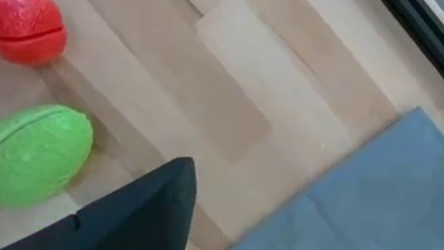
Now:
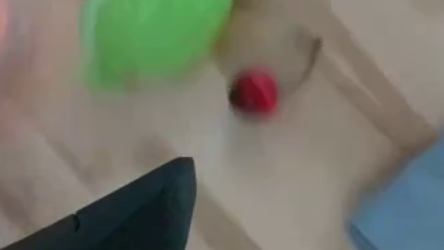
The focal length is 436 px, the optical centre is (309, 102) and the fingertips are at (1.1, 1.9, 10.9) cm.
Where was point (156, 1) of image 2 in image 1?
[34, 150]
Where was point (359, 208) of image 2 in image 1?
out of view
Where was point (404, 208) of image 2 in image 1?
out of view
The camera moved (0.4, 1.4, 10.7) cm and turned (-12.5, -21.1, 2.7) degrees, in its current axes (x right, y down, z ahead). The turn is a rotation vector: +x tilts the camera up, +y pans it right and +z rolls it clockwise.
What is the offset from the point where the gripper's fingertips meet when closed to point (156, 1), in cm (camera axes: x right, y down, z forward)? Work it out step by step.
Same point in image 1: (34, 150)
Lens distortion: small
Without the rotation = (34, 150) rotated by (12.5, 21.1, -2.7) degrees = (224, 61)
Parallax in x = 224 − 156 = 68 px
Pixels from centre = 224 − 309 = -85 px
Depth = (focal length × move right − pixels from centre × move ahead) / parallax = (436 × 0.4 − (-85) × 10.7) / 68 = (174.4 − (-909.5)) / 68 = 1083.9 / 68 = 15.9 cm
Right of the camera = (x − centre x) × depth / focal length = (156 − 309) × 15.9 / 436 = -5.6 cm
Down from the camera = (y − centre y) × depth / focal length = (1 − 102) × 15.9 / 436 = -3.7 cm
From the fingertips = (right, down, depth) − fingertips = (-5.6, -3.7, 15.9) − (1.1, 1.9, 10.9) = (-6.7, -5.6, 5.0) cm
Between the fingers? no
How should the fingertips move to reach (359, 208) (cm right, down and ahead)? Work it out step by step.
Same point in image 1: out of view, so can't triangulate
Depth by eye ≈ 20.1 cm
Right of the camera = (x − centre x) × depth / focal length = (359 − 309) × 20.1 / 436 = 2.3 cm
Down from the camera = (y − centre y) × depth / focal length = (208 − 102) × 20.1 / 436 = 4.9 cm
From the fingertips = (right, down, depth) − fingertips = (2.3, 4.9, 20.1) − (1.1, 1.9, 10.9) = (1.2, 3.0, 9.2) cm
Between the fingers? no
